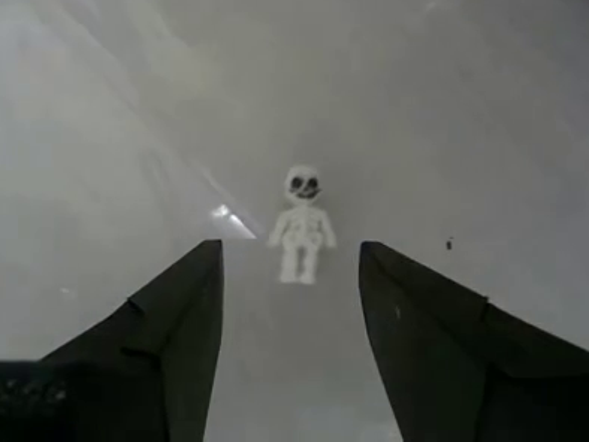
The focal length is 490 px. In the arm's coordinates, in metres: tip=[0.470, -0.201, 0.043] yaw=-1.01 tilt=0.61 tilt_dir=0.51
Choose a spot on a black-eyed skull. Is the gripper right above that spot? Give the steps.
Black-eyed skull: at (302, 187)
Spot straight below the gripper: (279, 274)
Error right in the image ≈ 0.008 m
Error up in the image ≈ 0.027 m
Image right, in the arm's axes = (cos(yaw), sin(yaw)) = (cos(-1.01), sin(-1.01)) = (0.532, -0.847)
Image up, in the arm's axes = (-sin(yaw), cos(yaw)) = (0.847, 0.532)
Move = error right × image right + error up × image up = 0.008 × (0.532, -0.847) + 0.027 × (0.847, 0.532) = (0.027, 0.008) m
Goal = tip + move = (0.470, -0.201) + (0.027, 0.008) = (0.497, -0.193) m
Distance to move = √(0.027² + 0.008²) = 0.028 m
Lined up (within 0.02 m)? 0.028 ≥ 0.02, so no
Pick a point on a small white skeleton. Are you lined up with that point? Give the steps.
Small white skeleton: at (302, 232)
Spot straight below the gripper: (279, 274)
Error right in the image ≈ 0.007 m
Error up in the image ≈ 0.013 m
Image right, in the arm's axes = (cos(yaw), sin(yaw)) = (cos(-1.01), sin(-1.01)) = (0.532, -0.847)
Image up, in the arm's axes = (-sin(yaw), cos(yaw)) = (0.847, 0.532)
Move = error right × image right + error up × image up = 0.007 × (0.532, -0.847) + 0.013 × (0.847, 0.532) = (0.015, 0.001) m
Goal = tip + move = (0.470, -0.201) + (0.015, 0.001) = (0.485, -0.200) m
Distance to move = √(0.015² + 0.001²) = 0.015 m
Lined up (within 0.02 m)? 0.015 < 0.02, so yes
